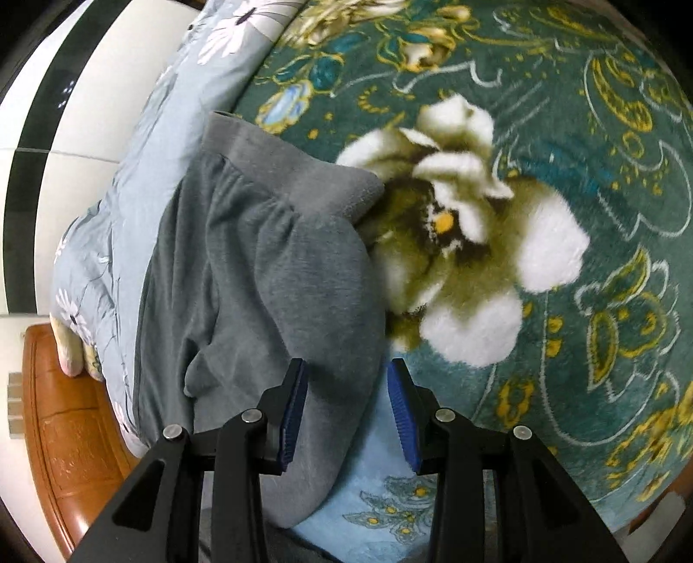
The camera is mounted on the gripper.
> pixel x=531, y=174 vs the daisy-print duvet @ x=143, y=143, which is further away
That's the daisy-print duvet @ x=143, y=143.
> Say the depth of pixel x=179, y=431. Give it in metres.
Estimated at 0.065 metres.
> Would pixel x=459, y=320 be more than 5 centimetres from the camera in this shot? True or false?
True.
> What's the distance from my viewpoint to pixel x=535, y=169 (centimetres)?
10.0 centimetres, roughly.
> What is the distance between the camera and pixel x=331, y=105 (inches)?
Its depth is about 6.8 inches.
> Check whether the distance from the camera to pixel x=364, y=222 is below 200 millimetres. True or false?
True.
